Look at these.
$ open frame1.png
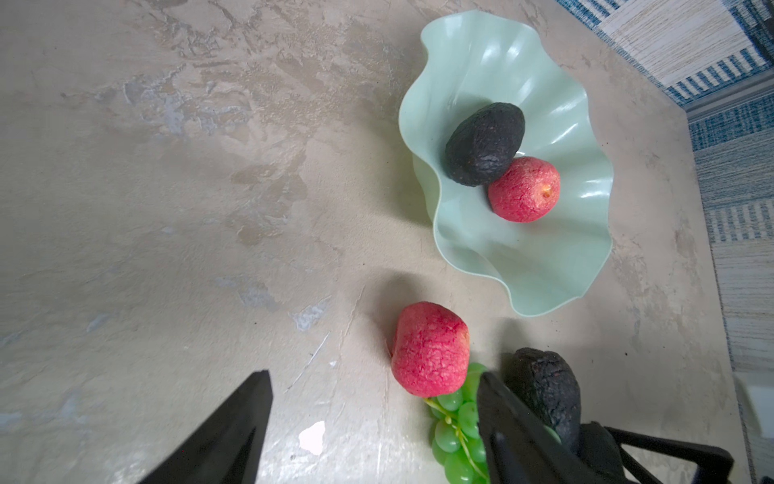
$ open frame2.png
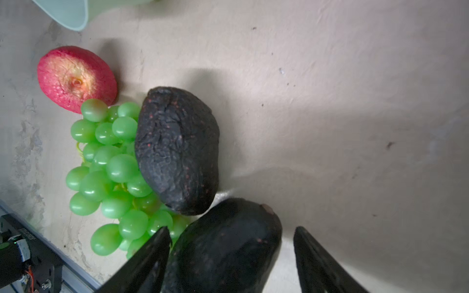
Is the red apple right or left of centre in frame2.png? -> left
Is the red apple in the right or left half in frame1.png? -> right
